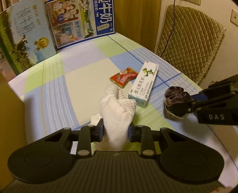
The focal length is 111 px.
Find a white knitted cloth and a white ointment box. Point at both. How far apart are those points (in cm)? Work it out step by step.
White knitted cloth: at (118, 113), depth: about 12.7 cm
White ointment box: at (143, 84), depth: about 22.5 cm
Offset in the image plane: about 6.9 cm
Depth offset = 22.5 - 12.7 = 9.8 cm
Distance = sqrt(offset in the image plane^2 + depth offset^2) = sqrt(6.9^2 + 9.8^2) = 12.0 cm
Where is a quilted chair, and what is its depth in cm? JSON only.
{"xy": [190, 41], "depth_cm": 51.6}
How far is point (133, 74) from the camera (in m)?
0.27
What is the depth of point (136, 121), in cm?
20.2
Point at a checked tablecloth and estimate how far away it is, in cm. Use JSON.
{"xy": [83, 77], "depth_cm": 28.3}
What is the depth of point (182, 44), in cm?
57.5
